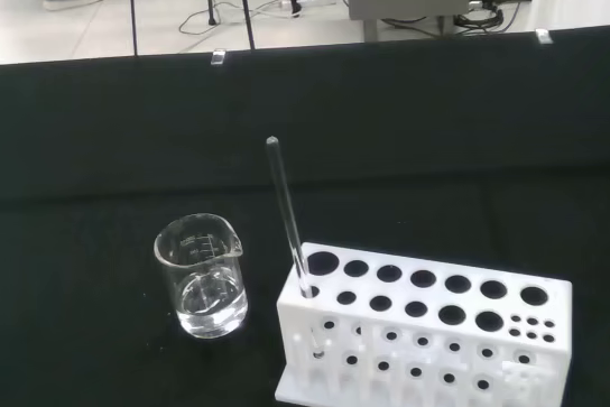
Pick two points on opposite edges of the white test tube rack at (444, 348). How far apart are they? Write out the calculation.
Physical size: about 22.5 cm
Edges: (281, 324), (568, 366)
Size in pixels = sqrt((568 - 281)^2 + (366 - 324)^2) = 290 px
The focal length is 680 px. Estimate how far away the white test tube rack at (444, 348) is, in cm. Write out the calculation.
Distance from the camera = focal length * physical size / size in pixels = 680 * 22.5 / 290 = 52.8 cm
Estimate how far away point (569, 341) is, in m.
0.505
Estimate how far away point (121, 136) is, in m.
0.893
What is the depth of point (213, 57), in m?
1.045
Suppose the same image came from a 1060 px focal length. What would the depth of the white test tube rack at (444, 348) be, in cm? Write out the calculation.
Distance from the camera = focal length * physical size / size in pixels = 1060 * 22.5 / 290 = 82.2 cm
